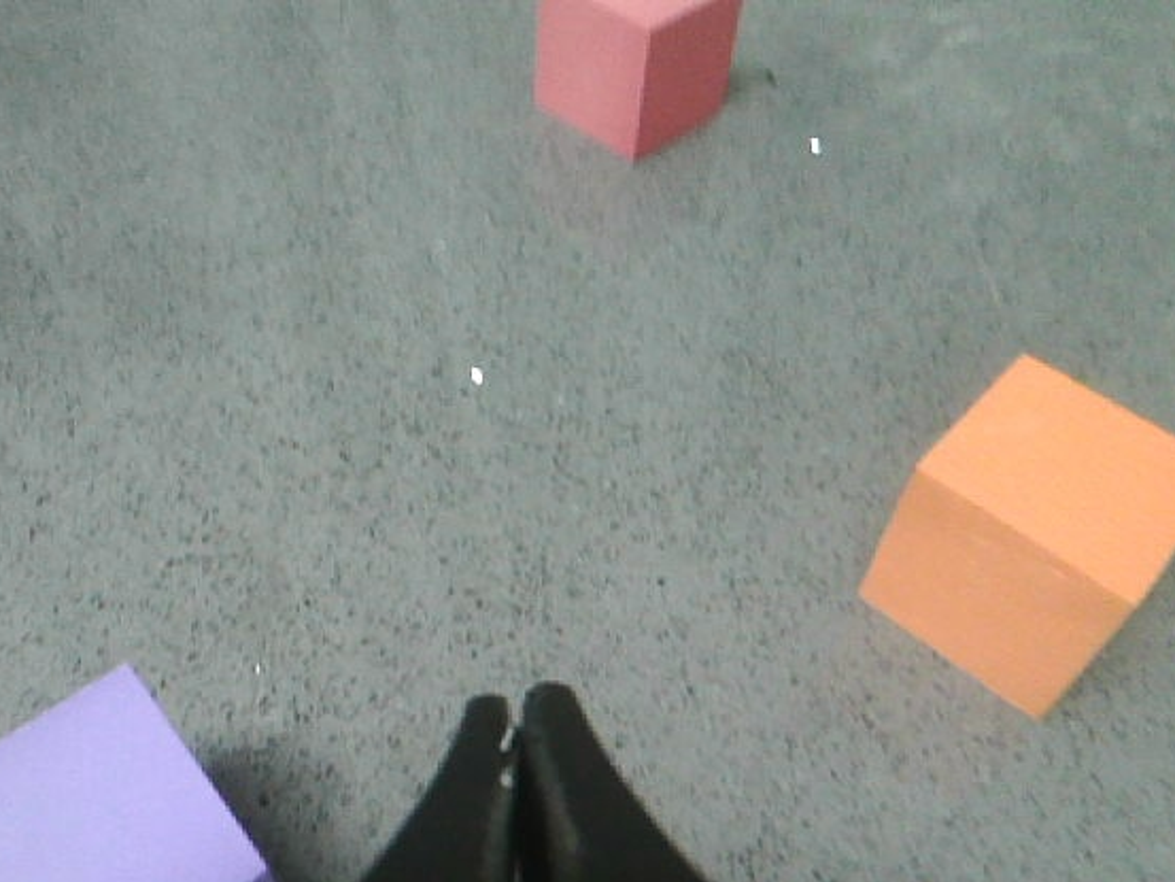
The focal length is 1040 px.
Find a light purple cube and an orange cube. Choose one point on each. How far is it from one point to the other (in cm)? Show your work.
Light purple cube: pixel (73, 872), depth ~ 20.8 cm
Orange cube: pixel (1050, 509), depth ~ 26.8 cm
Offset across the image ~ 23.4 cm
Depth offset = 26.8 - 20.8 = 6.0 cm
Total distance = sqrt(offset across the image**2 + depth offset**2) = sqrt(23.4**2 + 6.0**2) = 24.2 cm
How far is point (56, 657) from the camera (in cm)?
30.3
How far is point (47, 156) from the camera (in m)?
0.450
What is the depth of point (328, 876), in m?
0.266
